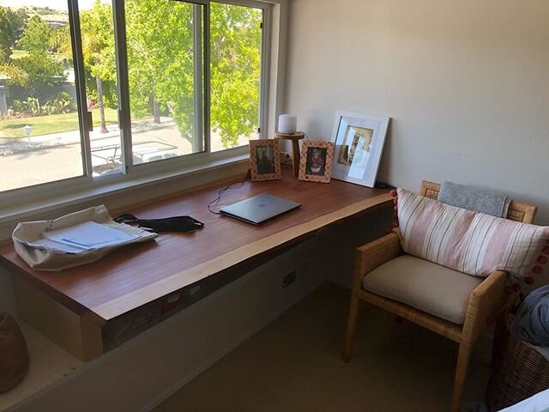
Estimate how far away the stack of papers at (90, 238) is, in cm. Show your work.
Endpoints: (31, 244), (137, 237)
True span: about 37.5 cm
Apparent span = sqrt((137 - 31)^2 + (244 - 237)^2) = 106 px
Focal length: about 470 px
Distance = focal length * true span / apparent span = 470 * 37.5 / 106 = 166.3 cm
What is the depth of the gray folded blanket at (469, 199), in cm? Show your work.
Endpoints: (439, 190), (508, 207)
True span: about 33.0 cm
Apparent span = sqrt((508 - 439)^2 + (207 - 190)^2) = 71 px
Distance = focal length * true span / apparent span = 470 * 33.0 / 71 = 218.5 cm
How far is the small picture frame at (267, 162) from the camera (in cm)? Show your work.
Endpoints: (264, 138), (264, 181)
True span: about 23.0 cm
Apparent span = 181 - 138 = 43 px
Distance = focal length * true span / apparent span = 470 * 23.0 / 43 = 251.4 cm
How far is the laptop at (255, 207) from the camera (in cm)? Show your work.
Endpoints: (219, 211), (301, 204)
True span: about 37.1 cm
Apparent span = sqrt((301 - 219)^2 + (211 - 204)^2) = 82 px
Distance = focal length * true span / apparent span = 470 * 37.1 / 82 = 212.6 cm
